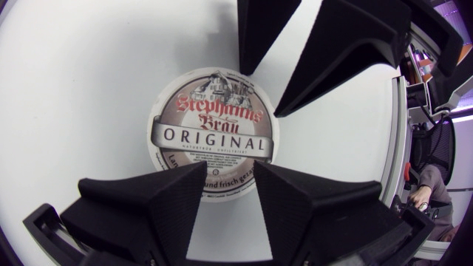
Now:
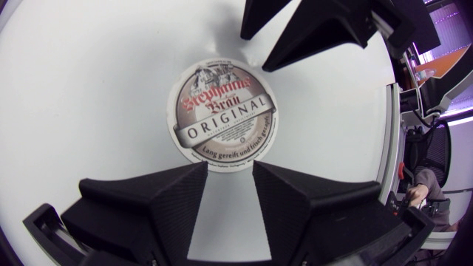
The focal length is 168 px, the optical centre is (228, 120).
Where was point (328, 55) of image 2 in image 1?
hidden
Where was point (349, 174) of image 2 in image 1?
[352, 177]
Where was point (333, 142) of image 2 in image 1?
[334, 142]
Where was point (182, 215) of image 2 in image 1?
on the gripper
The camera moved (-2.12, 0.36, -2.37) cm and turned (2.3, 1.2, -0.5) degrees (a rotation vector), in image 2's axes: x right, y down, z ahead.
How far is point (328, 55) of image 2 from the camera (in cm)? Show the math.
Match in image 1: hidden, so can't triangulate
Depth by eye: about 20.4 cm
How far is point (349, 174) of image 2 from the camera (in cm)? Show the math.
Match in image 1: (352, 177)
Lens distortion: too large to triangulate
Depth by eye: about 18.7 cm
